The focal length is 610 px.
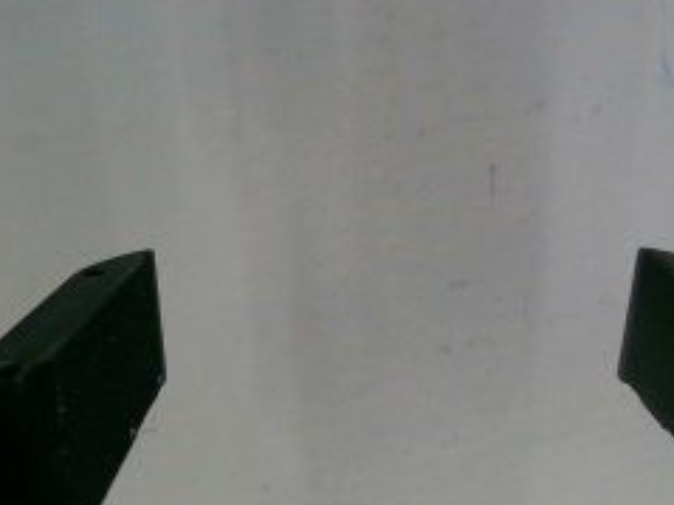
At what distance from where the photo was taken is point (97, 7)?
0.184 m

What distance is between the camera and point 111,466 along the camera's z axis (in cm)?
8.2

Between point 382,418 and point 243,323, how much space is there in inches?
2.74

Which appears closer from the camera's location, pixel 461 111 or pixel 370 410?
pixel 461 111

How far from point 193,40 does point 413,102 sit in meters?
0.074

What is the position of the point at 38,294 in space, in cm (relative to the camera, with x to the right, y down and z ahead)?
(-10.3, 1.5, 21.0)

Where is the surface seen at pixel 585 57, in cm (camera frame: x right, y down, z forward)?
(8.5, -6.7, 21.0)

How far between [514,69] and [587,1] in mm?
32

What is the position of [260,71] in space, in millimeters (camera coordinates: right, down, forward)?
(-24, -58, 197)

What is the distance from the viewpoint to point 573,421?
0.848ft

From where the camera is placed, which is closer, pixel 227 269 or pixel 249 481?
pixel 227 269

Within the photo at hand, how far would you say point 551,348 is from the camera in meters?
0.246

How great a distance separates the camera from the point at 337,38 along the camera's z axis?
197 mm

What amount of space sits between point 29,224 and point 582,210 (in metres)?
0.195

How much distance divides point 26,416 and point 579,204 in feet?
0.678

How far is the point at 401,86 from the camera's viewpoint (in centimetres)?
20.4

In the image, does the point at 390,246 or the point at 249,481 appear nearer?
the point at 390,246

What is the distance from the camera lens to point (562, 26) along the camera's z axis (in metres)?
0.205

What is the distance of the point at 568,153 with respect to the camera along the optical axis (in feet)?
0.723

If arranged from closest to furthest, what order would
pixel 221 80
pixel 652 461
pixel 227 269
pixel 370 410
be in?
pixel 221 80, pixel 227 269, pixel 370 410, pixel 652 461

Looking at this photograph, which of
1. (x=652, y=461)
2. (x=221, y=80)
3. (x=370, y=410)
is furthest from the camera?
(x=652, y=461)

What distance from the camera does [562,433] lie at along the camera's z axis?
260 mm

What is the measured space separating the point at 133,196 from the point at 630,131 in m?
0.177
